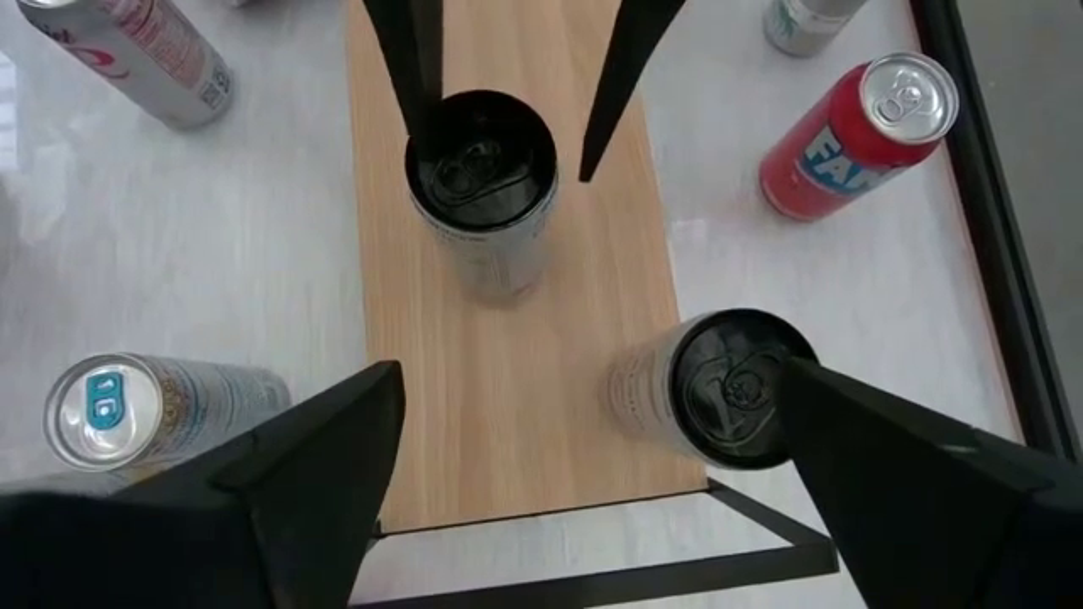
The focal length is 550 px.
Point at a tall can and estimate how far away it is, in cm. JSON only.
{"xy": [141, 408], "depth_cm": 24.3}
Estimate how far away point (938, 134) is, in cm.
29.2
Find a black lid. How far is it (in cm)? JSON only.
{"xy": [735, 349], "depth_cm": 19.1}
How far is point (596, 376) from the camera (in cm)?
34.0
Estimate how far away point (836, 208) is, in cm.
37.6
